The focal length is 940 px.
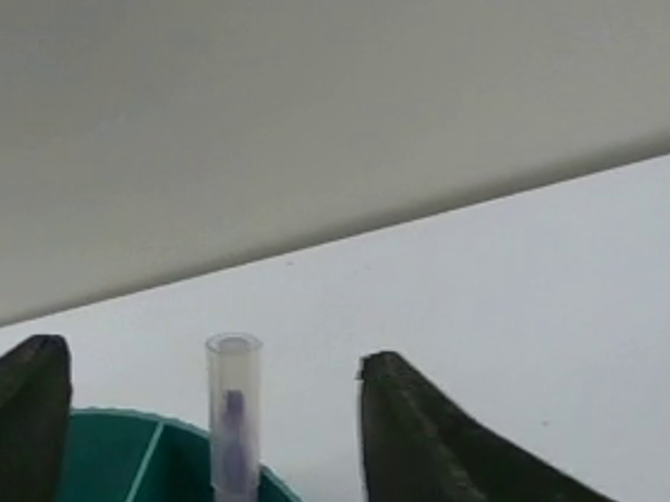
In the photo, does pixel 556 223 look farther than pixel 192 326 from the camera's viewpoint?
Yes

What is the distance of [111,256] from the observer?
1.219 feet

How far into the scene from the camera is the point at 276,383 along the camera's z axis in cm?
36.3

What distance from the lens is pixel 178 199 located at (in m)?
0.358

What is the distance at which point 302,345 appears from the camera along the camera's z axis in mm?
374

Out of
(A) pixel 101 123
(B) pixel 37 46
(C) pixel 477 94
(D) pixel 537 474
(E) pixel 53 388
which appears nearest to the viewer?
(D) pixel 537 474

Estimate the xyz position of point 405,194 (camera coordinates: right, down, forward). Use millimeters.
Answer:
(29, -23, 399)

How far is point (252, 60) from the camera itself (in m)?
0.318

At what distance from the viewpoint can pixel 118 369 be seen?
0.369 meters

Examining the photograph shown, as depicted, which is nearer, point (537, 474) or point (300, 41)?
point (537, 474)

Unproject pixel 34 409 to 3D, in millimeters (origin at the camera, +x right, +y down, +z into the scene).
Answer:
(-43, 23, 131)

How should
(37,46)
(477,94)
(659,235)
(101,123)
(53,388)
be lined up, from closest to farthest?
(53,388)
(37,46)
(101,123)
(477,94)
(659,235)

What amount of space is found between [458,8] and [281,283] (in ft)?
0.435

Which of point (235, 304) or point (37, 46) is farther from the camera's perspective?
point (235, 304)

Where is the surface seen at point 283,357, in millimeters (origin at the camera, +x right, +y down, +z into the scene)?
(-21, 42, 371)

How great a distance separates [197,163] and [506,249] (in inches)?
5.40

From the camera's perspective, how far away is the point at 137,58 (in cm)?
30.2

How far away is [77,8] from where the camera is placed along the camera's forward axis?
28.0 cm

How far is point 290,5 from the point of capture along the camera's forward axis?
1.004 ft

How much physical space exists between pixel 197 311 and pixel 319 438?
77 millimetres

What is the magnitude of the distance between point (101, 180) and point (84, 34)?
6.5 centimetres

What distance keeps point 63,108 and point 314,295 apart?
13.3 cm

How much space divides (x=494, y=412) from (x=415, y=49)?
5.34 inches
